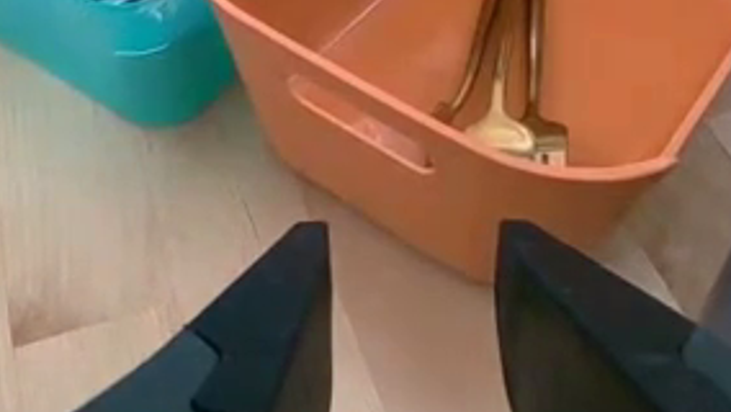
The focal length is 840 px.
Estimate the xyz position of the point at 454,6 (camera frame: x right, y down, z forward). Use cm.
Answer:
(3.4, -7.6, 31.3)

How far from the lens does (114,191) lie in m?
0.270

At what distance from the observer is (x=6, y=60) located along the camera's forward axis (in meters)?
0.303

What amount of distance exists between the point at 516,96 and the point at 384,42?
0.177 feet

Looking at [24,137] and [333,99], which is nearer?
[333,99]

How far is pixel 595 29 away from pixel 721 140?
60 mm

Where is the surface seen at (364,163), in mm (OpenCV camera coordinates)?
(-1, -12, 228)

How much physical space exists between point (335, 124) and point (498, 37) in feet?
0.349

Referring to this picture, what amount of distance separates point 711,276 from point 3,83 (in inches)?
9.75

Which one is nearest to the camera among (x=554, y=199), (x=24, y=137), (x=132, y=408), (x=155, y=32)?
(x=132, y=408)

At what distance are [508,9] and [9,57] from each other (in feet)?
0.614

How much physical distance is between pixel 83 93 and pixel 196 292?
0.093 metres

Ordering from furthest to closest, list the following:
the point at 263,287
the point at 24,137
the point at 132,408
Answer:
the point at 24,137
the point at 263,287
the point at 132,408

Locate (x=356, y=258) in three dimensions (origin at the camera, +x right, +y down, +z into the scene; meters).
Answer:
(-0.003, 0.016, 0.258)

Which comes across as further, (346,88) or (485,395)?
(485,395)

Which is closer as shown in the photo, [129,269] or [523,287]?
[523,287]

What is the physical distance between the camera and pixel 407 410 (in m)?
0.231

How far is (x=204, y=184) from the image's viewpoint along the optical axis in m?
0.272

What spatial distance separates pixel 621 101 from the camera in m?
0.289

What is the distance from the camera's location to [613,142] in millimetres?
278

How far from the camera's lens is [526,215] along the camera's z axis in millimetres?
201

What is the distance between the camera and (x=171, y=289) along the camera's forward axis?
25.0 cm

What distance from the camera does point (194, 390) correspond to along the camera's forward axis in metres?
0.064
